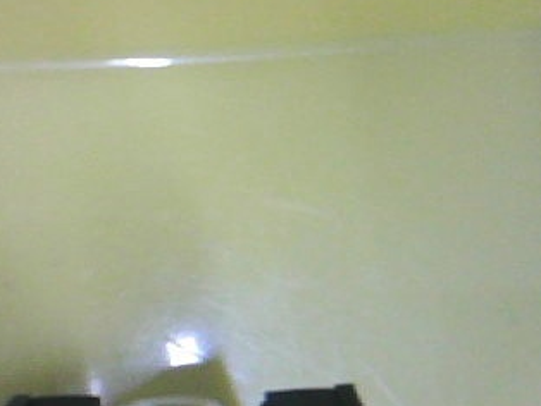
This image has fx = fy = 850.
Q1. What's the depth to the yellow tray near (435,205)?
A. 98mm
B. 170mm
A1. B. 170mm

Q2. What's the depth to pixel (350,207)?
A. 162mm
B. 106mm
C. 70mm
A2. A. 162mm

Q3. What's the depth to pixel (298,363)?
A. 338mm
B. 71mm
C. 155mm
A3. C. 155mm

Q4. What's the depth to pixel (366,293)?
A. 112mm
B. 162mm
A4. B. 162mm

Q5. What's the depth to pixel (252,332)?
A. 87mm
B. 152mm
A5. B. 152mm

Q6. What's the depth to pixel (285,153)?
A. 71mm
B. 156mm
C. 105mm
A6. B. 156mm

